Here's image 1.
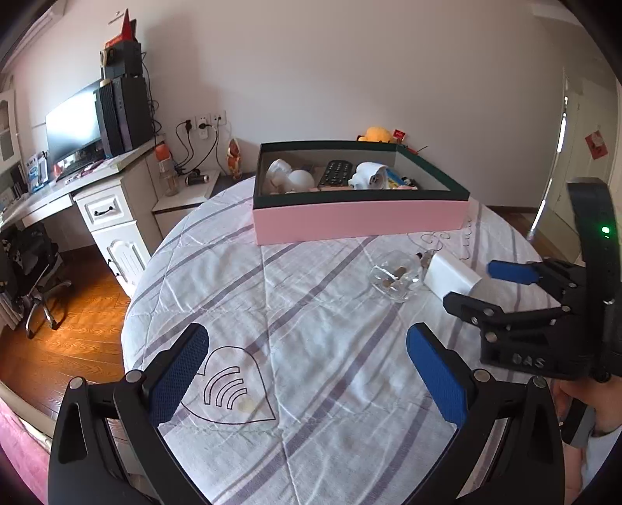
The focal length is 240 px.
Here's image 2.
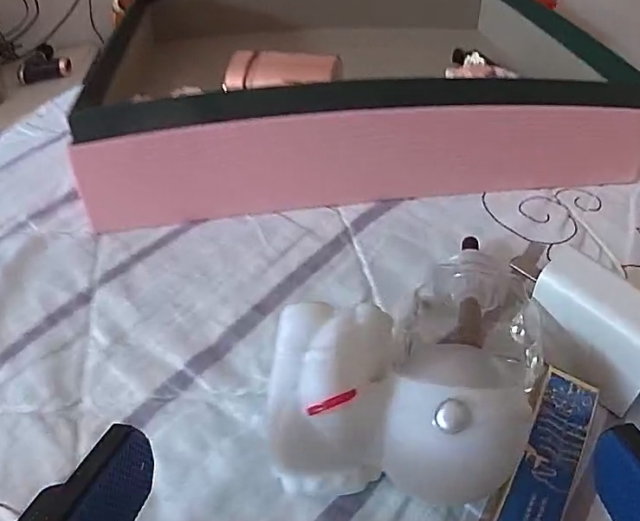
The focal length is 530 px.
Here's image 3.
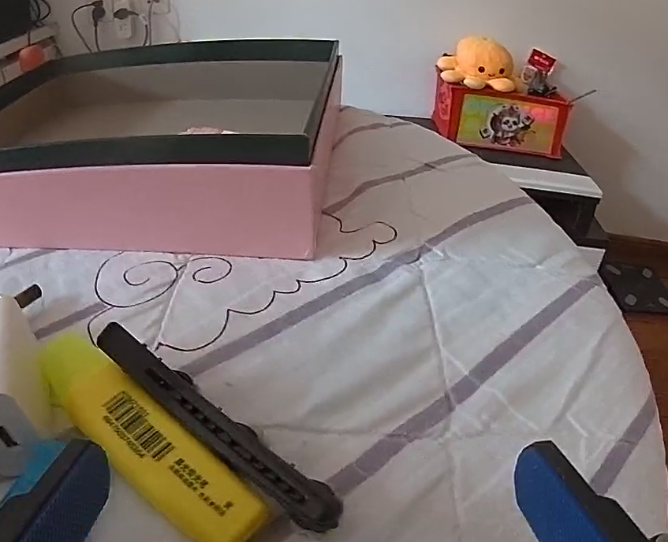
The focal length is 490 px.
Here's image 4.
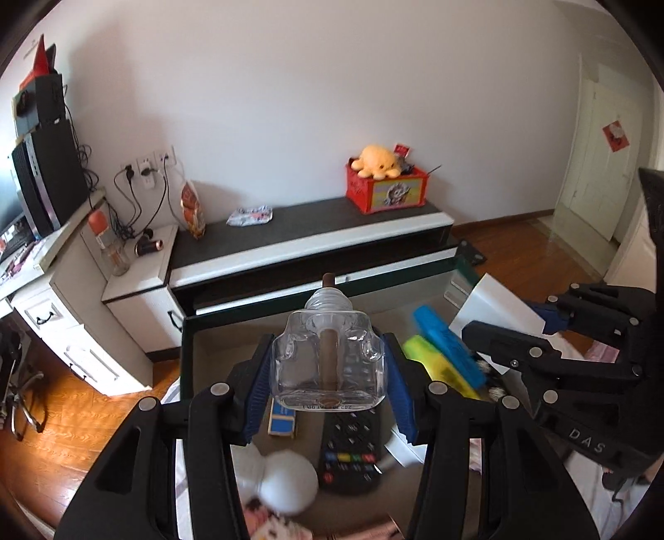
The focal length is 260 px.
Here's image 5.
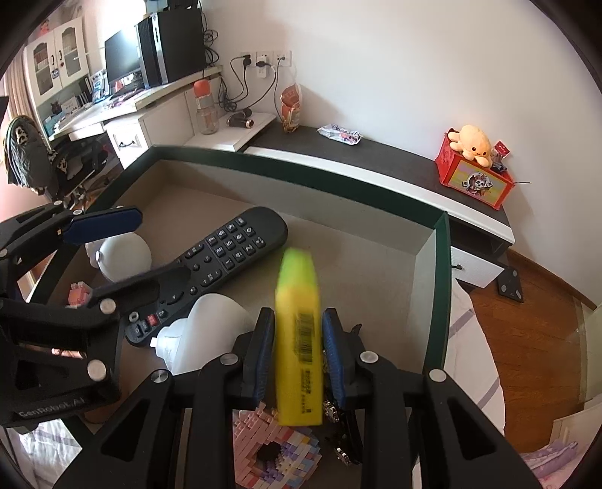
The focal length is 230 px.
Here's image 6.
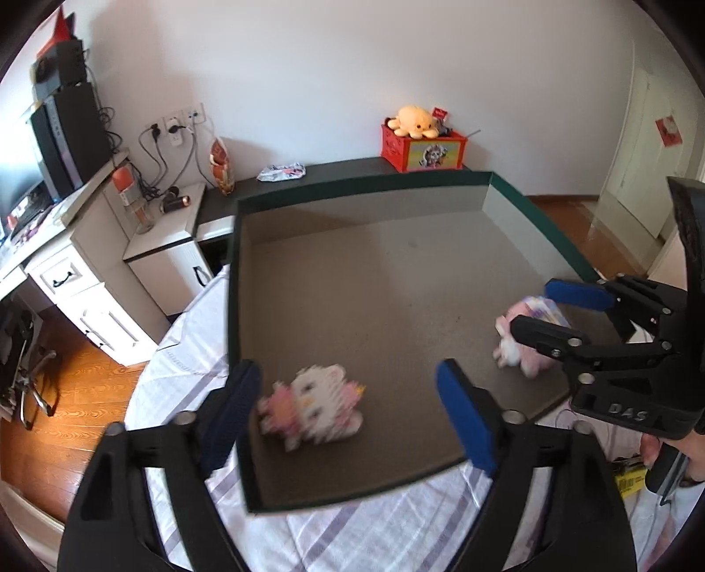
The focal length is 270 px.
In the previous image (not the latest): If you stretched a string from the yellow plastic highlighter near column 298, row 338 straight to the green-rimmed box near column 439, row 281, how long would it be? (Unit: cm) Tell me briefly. Approximately 8.9 cm.
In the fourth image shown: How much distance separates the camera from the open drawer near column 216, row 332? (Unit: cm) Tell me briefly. Its depth is about 21.0 cm.
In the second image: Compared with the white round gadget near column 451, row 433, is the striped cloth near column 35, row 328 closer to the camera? no
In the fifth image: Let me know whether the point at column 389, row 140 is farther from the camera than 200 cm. no
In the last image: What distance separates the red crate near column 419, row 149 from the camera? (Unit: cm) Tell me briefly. Looks like 96.6 cm.
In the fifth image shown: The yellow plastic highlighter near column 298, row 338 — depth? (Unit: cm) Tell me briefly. It's about 10.1 cm away.
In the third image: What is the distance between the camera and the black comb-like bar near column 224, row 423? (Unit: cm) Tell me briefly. I'd say 13.0 cm.
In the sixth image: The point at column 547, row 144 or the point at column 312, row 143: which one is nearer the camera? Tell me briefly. The point at column 312, row 143 is closer.
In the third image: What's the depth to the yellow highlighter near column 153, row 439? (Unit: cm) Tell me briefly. Maybe 13.0 cm.
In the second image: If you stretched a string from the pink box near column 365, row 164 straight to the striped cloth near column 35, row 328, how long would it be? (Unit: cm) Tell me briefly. About 15.3 cm, straight-line.
